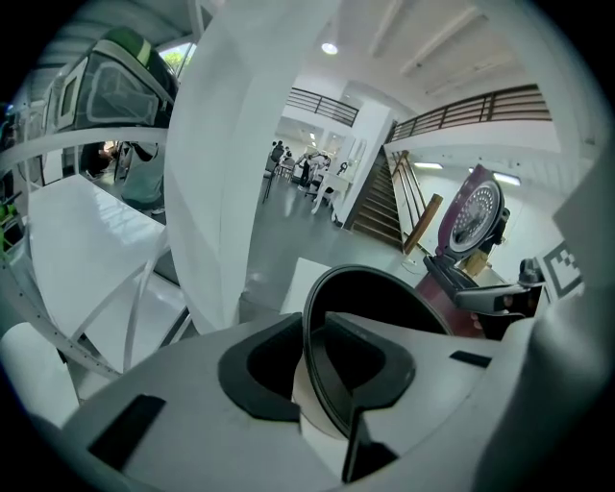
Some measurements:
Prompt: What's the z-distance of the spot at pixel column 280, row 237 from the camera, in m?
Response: Roughly 1.645 metres.

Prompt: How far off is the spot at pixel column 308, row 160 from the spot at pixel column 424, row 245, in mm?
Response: They're about 3895 millimetres apart.

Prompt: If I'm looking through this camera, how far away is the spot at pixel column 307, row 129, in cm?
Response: Close to 440.6 centimetres.

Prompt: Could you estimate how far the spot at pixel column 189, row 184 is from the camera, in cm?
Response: Somewhere near 28.1 centimetres.

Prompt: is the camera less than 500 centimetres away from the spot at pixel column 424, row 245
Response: yes

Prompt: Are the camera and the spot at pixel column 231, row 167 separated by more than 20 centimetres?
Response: yes

